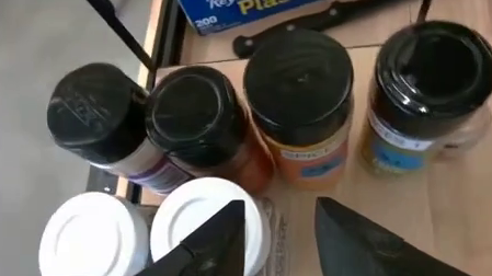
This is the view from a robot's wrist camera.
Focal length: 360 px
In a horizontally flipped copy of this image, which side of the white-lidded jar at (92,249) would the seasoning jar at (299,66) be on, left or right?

left

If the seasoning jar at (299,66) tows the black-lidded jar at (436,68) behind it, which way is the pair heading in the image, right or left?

left

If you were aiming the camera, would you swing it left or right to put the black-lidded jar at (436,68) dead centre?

right

